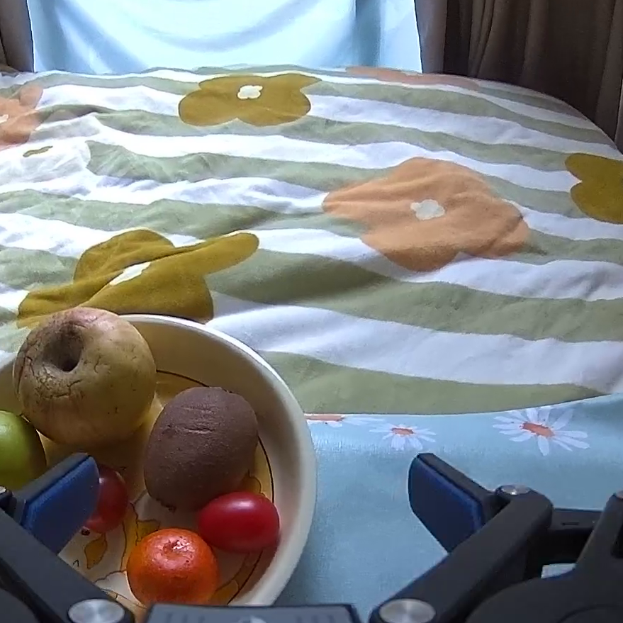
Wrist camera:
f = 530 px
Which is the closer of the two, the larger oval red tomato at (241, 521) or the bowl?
the larger oval red tomato
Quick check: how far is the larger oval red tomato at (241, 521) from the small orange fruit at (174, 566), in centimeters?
3.4 centimetres
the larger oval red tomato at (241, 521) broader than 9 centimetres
nope
